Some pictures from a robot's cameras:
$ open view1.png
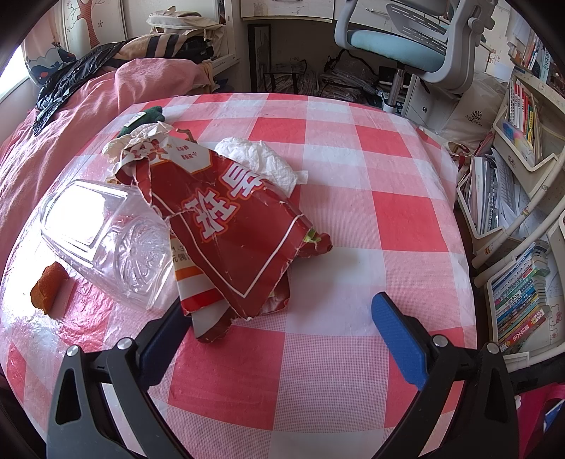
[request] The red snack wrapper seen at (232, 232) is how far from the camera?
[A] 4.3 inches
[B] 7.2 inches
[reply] A
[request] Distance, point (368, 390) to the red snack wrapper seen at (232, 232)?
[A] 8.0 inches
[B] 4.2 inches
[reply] B
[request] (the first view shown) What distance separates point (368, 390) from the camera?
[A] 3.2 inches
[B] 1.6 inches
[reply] A
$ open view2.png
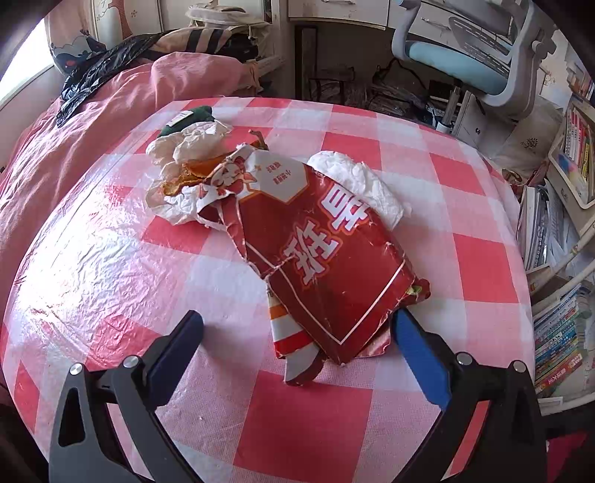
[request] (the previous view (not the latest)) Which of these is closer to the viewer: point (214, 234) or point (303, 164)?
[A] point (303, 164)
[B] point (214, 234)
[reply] B
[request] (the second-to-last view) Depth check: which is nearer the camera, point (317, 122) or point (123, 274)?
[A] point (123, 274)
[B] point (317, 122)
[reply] A
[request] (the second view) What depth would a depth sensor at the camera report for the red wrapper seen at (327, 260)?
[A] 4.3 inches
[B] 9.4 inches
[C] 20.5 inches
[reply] A
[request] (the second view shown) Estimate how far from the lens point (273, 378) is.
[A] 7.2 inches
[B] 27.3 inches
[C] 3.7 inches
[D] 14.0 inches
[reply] C
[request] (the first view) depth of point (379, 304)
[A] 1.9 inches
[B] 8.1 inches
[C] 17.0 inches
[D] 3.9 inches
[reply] D
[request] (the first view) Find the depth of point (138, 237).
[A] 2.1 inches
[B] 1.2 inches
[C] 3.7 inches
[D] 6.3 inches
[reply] C
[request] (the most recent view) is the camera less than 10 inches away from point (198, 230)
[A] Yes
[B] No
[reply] A
